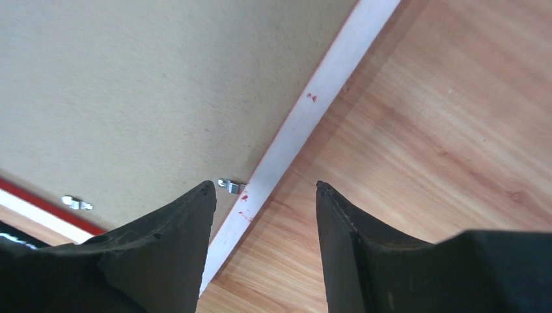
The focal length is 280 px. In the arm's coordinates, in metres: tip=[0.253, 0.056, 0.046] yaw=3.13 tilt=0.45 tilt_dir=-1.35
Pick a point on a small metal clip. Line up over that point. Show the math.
Small metal clip: pixel (77, 205)
Spot straight below the gripper: (267, 170)
Offset right in the image ≈ -0.150 m
Offset up in the image ≈ -0.045 m
Image right, in the arm's axes = (cos(yaw), sin(yaw)) = (cos(3.13), sin(3.13)) = (-1.000, 0.012)
Image up, in the arm's axes = (-sin(yaw), cos(yaw)) = (-0.012, -1.000)
Move = offset right × image right + offset up × image up = -0.150 × (-1.000, 0.012) + (-0.045) × (-0.012, -1.000) = (0.151, 0.043) m
Goal = tip + move = (0.253, 0.056) + (0.151, 0.043) = (0.404, 0.099) m
Length of the move = √(0.151² + 0.043²) = 0.157 m
Lined up to begin with (within 0.02 m)? 0.157 ≥ 0.02, so no
